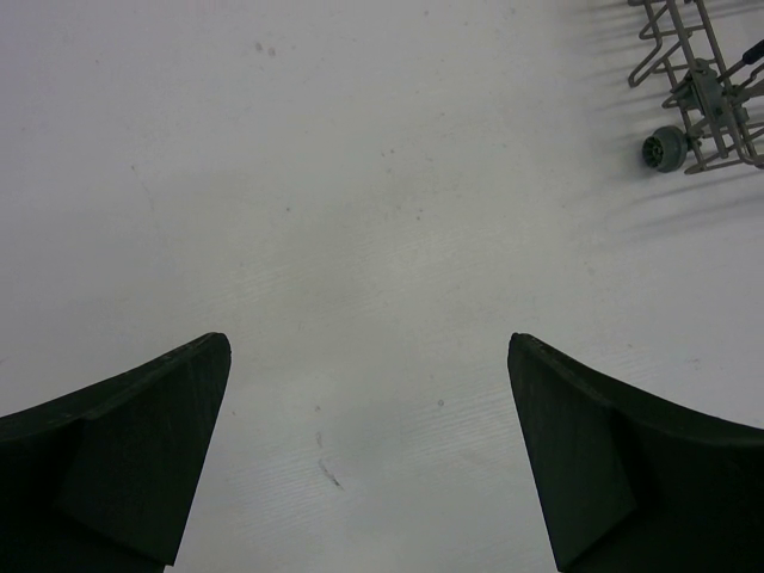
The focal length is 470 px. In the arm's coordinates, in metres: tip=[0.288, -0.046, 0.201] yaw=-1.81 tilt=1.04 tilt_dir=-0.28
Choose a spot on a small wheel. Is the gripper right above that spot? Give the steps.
Small wheel: at (664, 149)
Where the gripper would land: (359, 357)
Gap right in the picture ~ 0.229 m
Gap up in the picture ~ 0.154 m
Picture right, in the arm's axes = (cos(yaw), sin(yaw)) = (cos(-1.81), sin(-1.81)) = (-0.237, -0.972)
Picture up, in the arm's axes = (-sin(yaw), cos(yaw)) = (0.972, -0.237)
Move = gap right * picture right + gap up * picture up = 0.229 * (-0.237, -0.972) + 0.154 * (0.972, -0.237) = (0.095, -0.259) m
Goal = tip + move = (0.288, -0.046) + (0.095, -0.259) = (0.383, -0.305) m
Distance to move = sqrt(0.095**2 + (-0.259)**2) = 0.276 m
Lined up (within 0.02 m)? 0.276 >= 0.02, so no
